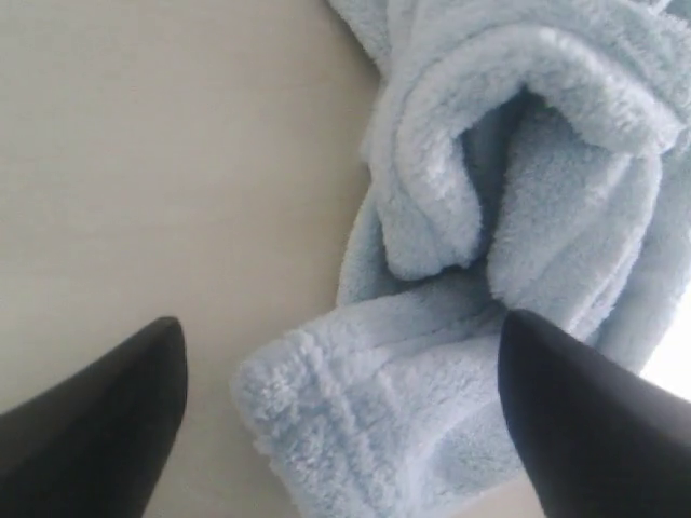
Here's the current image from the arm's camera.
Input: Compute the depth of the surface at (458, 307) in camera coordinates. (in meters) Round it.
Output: 0.17 meters
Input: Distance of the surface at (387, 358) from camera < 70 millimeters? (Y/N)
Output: N
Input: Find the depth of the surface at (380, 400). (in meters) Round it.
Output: 0.13 meters
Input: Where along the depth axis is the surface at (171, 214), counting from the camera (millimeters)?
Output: 162 millimeters
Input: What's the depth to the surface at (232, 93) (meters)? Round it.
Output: 0.19 meters
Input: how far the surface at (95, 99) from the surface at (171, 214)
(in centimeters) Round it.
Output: 4 centimeters
